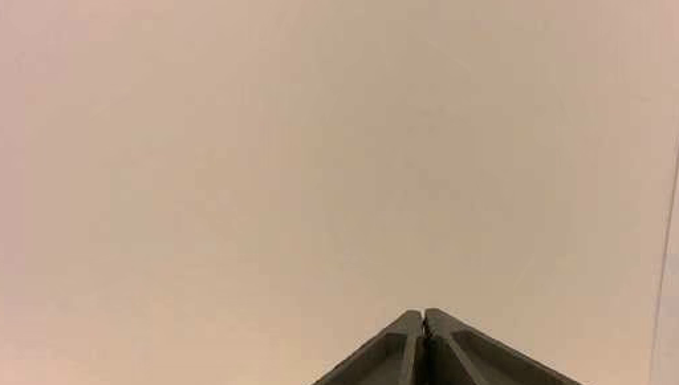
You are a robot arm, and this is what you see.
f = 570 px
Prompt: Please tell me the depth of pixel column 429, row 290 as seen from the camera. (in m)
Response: 0.602m

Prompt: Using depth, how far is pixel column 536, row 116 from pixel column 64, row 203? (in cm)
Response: 49.0cm

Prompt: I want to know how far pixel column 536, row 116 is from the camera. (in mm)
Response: 530mm

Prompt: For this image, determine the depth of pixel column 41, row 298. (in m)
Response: 0.650m

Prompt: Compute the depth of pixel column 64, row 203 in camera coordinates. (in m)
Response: 0.618m

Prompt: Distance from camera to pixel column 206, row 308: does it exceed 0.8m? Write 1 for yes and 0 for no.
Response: 0

